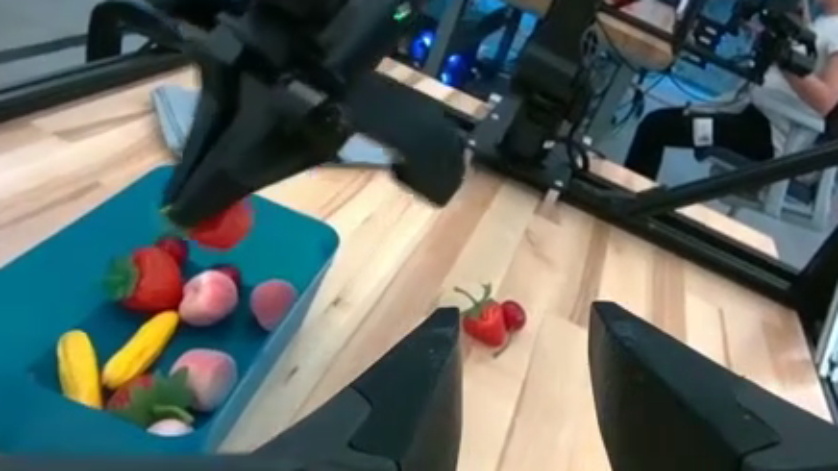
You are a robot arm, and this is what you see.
Input: i need the depth for the strawberry at pixel 148,277
(Unit: m) Leave out the unit.
Output: 0.366
Input: What's the horizontal offset of the strawberry at pixel 148,277 from the tool tip in this view in m? Leave out the unit. Use signs: + is left.
Output: 0.198
